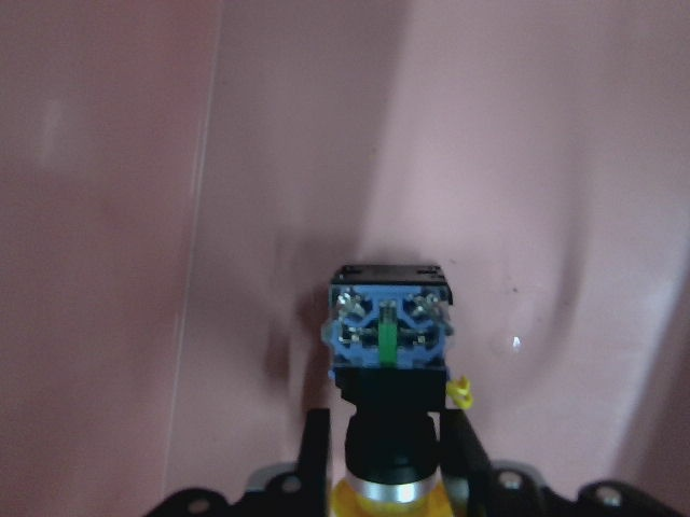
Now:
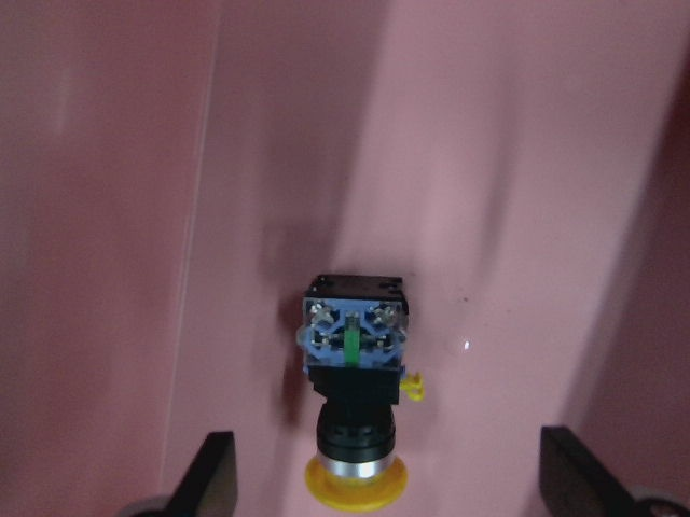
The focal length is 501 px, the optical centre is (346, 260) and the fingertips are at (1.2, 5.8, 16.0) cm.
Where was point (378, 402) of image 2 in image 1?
[419, 411]
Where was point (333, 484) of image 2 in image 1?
[367, 510]
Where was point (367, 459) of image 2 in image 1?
[406, 480]
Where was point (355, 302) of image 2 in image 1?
[391, 288]
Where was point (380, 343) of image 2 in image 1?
[421, 338]
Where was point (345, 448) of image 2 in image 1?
[380, 467]
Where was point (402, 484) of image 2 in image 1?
[447, 511]
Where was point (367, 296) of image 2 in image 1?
[405, 281]
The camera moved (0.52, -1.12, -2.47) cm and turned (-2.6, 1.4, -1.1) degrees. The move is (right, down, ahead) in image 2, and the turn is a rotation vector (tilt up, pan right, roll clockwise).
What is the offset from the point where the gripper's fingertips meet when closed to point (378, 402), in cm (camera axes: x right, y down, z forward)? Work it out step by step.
Same point in image 1: (419, 411)
Lens distortion: small
Corrected for the turn = (419, 411) rotated by (2.6, -1.4, 1.1) degrees = (403, 387)
Disparity in x = 403 - 378 = 25 px
Pixels from centre = 403 - 346 = 57 px
Depth = (focal length * move right - pixels from centre * move ahead) / disparity = (501 * 0.52 - 57 * (-2.47)) / 25 = (260.52 - (-140.79)) / 25 = 401.31 / 25 = 16.1 cm
Right of the camera = (x - centre x) * depth / focal length = (378 - 346) * 16.1 / 501 = 1.0 cm
Down from the camera = (y - centre y) * depth / focal length = (402 - 260) * 16.1 / 501 = 4.6 cm
From the fingertips = (right, down, depth) - fingertips = (1.0, 4.6, 16.1) - (1.2, 5.8, 16.0) = (-0.2, -1.2, 0.1) cm
Between the fingers? maybe
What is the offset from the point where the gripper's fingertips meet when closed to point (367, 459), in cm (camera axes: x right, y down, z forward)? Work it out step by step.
Same point in image 1: (406, 480)
Lens distortion: small
Corrected for the turn = (406, 480) rotated by (2.6, -1.4, 1.1) degrees = (389, 454)
Disparity in x = 389 - 367 = 22 px
Pixels from centre = 389 - 346 = 43 px
Depth = (focal length * move right - pixels from centre * move ahead) / disparity = (501 * 0.52 - 43 * (-2.47)) / 22 = (260.52 - (-106.21)) / 22 = 366.73 / 22 = 16.7 cm
Right of the camera = (x - centre x) * depth / focal length = (367 - 346) * 16.7 / 501 = 0.7 cm
Down from the camera = (y - centre y) * depth / focal length = (459 - 260) * 16.7 / 501 = 6.6 cm
From the fingertips = (right, down, depth) - fingertips = (0.7, 6.6, 16.7) - (1.2, 5.8, 16.0) = (-0.5, 0.8, 0.7) cm
Between the fingers? maybe
